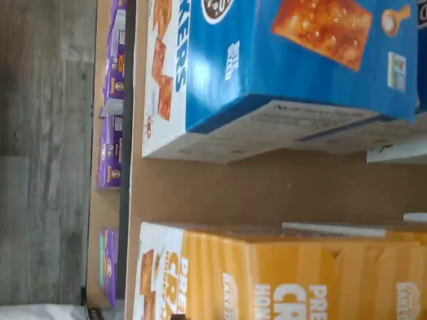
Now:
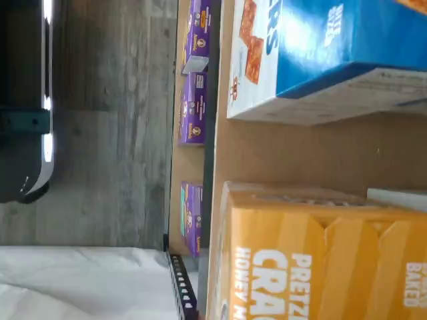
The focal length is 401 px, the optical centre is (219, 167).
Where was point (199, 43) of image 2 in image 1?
[117, 86]
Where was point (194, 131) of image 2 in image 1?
[113, 173]
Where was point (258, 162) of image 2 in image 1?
[175, 200]
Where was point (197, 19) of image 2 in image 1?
[115, 63]
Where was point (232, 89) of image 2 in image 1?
[146, 127]
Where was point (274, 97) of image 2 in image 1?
[184, 131]
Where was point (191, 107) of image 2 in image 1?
[110, 150]
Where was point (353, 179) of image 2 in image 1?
[268, 214]
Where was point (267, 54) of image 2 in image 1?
[177, 91]
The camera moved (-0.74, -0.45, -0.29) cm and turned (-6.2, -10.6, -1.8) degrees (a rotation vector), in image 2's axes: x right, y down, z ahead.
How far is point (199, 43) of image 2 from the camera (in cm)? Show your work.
Match in image 1: (117, 86)
Lens distortion: small
Without the rotation = (117, 86) rotated by (6.2, 10.6, 1.8) degrees = (195, 41)
Disparity in x = 195 - 199 = -4 px, too small to triangulate
Estimated depth: about 78.6 cm
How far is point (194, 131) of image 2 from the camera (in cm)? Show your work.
Match in image 1: (113, 173)
Lens distortion: small
Without the rotation = (113, 173) rotated by (6.2, 10.6, 1.8) degrees = (190, 128)
Disparity in x = 190 - 194 = -4 px, too small to triangulate
Estimated depth: about 78.9 cm
